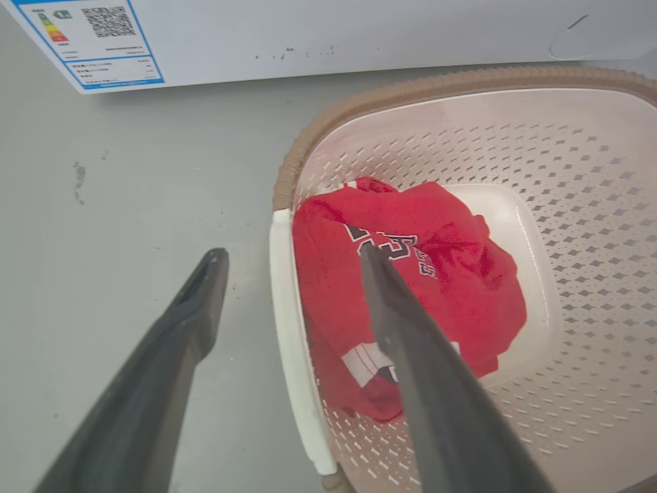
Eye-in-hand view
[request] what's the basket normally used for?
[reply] it's normally used for holding or carrying laundry.
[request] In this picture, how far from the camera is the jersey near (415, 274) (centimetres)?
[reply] About 20.7 centimetres
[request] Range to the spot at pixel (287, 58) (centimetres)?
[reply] About 29.4 centimetres
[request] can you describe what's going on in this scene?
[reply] a gripper with two dark fingers is reaching down over a plastic basket with a crumpled piece of red clothing in it. the basket sits on a grey floor, next to a white appliance-like thing with a blue-edged label on it.
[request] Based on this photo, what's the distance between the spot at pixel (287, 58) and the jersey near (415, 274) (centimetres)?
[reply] About 22.4 centimetres
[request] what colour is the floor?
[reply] the floor is grey, with a slight greenish tint.
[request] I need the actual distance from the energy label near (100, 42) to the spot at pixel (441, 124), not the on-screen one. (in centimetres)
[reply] About 26.1 centimetres
